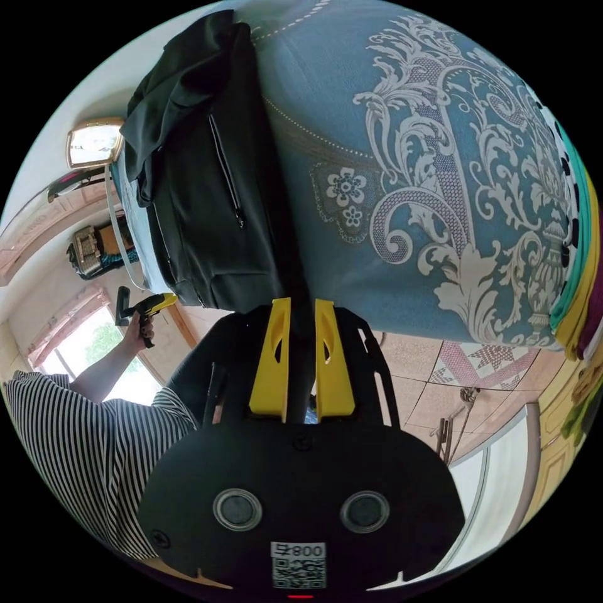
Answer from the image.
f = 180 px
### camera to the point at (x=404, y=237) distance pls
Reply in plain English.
The range from the camera to the point at (x=404, y=237) is 15.3 cm.

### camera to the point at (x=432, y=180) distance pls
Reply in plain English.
The range from the camera to the point at (x=432, y=180) is 11.1 cm.

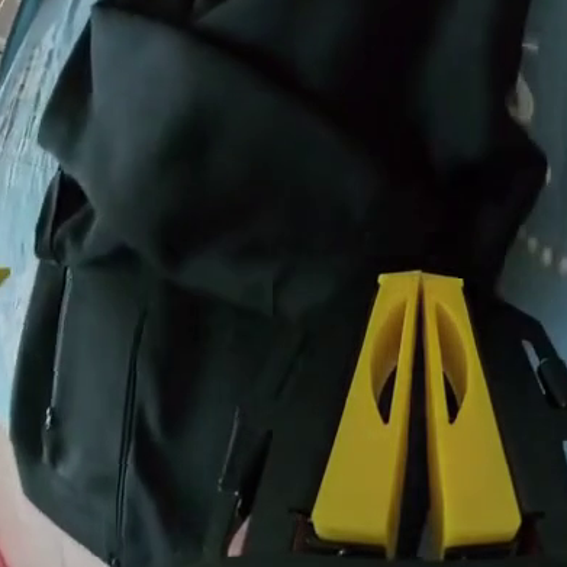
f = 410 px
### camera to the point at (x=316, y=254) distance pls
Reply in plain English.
The range from the camera to the point at (x=316, y=254) is 28.7 cm.

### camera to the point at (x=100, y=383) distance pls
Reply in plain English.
The range from the camera to the point at (x=100, y=383) is 48.6 cm.

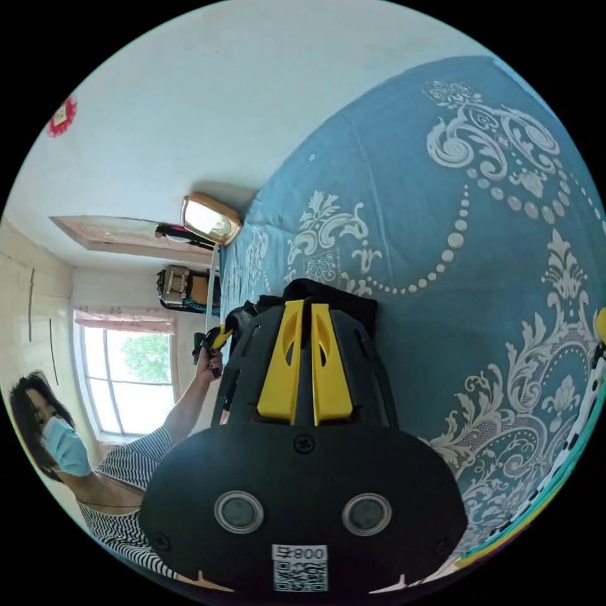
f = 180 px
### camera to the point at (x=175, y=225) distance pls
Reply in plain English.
The range from the camera to the point at (x=175, y=225) is 111.4 cm.

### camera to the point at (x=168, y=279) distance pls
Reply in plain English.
The range from the camera to the point at (x=168, y=279) is 215.0 cm.

